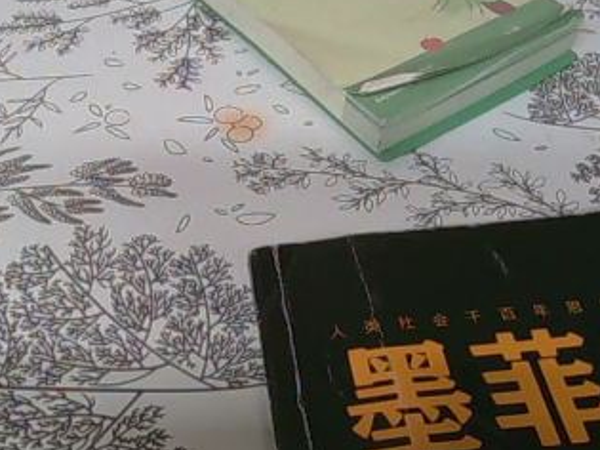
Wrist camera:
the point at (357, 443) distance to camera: 16.2 centimetres.
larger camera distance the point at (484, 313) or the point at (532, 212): The point at (532, 212).
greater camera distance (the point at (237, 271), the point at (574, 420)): The point at (237, 271).
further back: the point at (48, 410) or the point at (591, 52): The point at (591, 52).
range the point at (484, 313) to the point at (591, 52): 14.1 centimetres.
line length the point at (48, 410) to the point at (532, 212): 14.7 centimetres.
